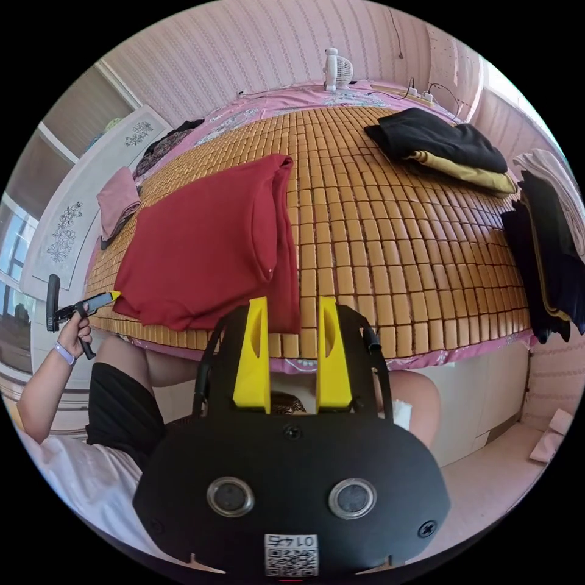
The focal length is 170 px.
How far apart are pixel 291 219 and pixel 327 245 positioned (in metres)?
0.073

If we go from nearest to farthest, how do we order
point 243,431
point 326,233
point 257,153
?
point 243,431
point 326,233
point 257,153

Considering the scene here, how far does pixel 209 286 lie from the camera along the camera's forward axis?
0.714ft

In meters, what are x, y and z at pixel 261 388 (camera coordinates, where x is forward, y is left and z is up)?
(0.063, 0.013, -0.036)

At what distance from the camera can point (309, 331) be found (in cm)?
19.9

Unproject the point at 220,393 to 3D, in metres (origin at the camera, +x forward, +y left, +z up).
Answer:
(0.059, 0.030, -0.039)

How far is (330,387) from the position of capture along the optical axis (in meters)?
0.063

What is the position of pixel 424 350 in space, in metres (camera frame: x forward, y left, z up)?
(0.162, -0.155, -0.061)

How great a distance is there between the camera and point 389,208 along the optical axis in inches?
8.46

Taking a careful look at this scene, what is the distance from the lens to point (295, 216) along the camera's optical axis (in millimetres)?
246

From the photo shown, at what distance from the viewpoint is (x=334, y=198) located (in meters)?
0.241

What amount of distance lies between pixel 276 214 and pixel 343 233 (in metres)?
0.102

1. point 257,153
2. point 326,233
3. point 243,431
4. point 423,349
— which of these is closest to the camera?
point 243,431

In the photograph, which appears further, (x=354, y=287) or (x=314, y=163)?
(x=314, y=163)

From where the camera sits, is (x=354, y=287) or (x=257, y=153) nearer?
(x=354, y=287)

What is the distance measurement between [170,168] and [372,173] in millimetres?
783

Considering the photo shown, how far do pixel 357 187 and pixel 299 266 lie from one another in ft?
0.570

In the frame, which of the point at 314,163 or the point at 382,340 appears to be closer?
the point at 382,340

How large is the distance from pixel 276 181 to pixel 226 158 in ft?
0.944

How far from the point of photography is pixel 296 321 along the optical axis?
0.202m

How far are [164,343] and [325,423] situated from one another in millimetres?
319

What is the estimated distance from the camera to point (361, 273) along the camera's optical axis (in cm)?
20.2

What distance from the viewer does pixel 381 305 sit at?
0.187 m
